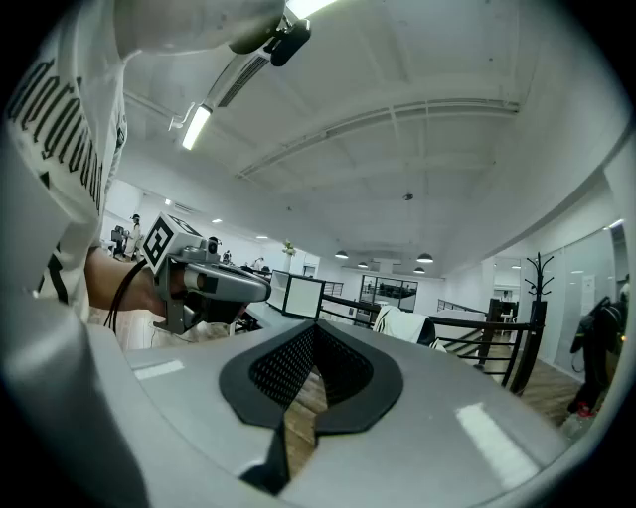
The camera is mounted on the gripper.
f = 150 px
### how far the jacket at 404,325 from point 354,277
6.76 metres

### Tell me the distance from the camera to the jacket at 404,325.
0.68 metres

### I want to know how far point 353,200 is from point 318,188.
1.11 metres

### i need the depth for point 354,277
7.24 metres

